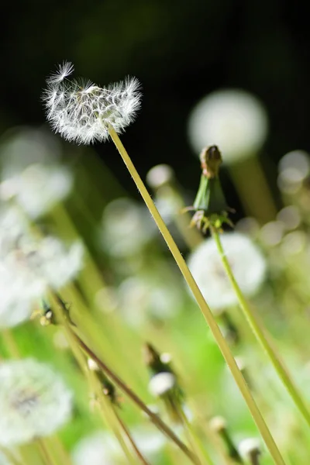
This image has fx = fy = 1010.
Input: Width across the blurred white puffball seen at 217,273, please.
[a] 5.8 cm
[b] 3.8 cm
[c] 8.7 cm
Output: [b] 3.8 cm
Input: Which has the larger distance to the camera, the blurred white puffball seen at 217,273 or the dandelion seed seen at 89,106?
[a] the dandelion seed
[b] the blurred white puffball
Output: [b] the blurred white puffball
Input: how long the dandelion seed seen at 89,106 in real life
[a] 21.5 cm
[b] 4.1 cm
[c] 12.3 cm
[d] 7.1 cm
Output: [b] 4.1 cm
